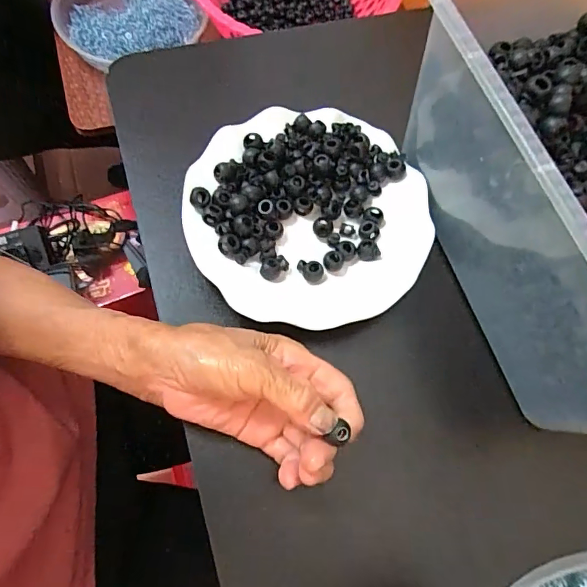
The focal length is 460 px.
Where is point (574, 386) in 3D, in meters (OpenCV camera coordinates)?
(0.156, 0.052, 0.266)

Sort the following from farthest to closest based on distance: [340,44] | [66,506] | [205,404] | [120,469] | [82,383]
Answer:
[120,469], [340,44], [82,383], [66,506], [205,404]

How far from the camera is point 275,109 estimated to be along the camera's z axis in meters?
0.371

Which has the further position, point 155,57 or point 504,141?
point 155,57

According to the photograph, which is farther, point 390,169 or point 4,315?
point 390,169

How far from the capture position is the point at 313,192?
359 millimetres

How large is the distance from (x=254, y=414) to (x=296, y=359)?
44 millimetres

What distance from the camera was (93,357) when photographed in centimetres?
29.0

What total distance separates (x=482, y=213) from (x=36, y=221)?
72.6 centimetres

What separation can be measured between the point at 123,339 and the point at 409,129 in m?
0.265

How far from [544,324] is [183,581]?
47.0 cm

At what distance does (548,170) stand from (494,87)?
2.14 inches

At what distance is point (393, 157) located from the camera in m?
0.369

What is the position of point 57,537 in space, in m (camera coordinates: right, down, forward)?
(-0.185, 0.192, 0.345)

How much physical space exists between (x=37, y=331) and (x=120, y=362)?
0.079 m

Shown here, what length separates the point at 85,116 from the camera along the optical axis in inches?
25.44

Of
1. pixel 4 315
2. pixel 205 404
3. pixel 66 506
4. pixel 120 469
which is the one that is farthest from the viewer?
pixel 120 469

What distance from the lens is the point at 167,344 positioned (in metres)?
0.266

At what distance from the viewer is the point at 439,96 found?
0.389 m

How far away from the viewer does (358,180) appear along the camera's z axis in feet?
1.202

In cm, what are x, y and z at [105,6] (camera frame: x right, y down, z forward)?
(-30.8, -46.9, 72.8)

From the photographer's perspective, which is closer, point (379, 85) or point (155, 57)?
point (155, 57)

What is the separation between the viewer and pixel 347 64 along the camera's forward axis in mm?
497
